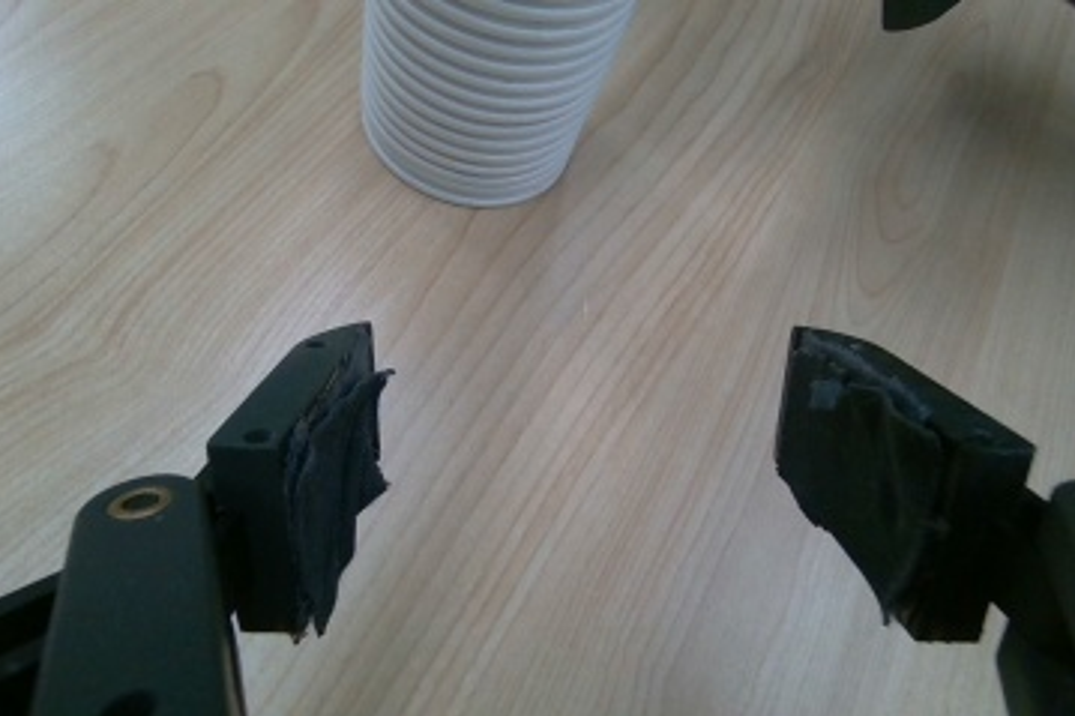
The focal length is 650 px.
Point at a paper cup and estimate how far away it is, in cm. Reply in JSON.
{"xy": [480, 67], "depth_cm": 16.1}
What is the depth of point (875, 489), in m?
0.082
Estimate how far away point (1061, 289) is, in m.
0.254
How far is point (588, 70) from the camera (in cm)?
17.3
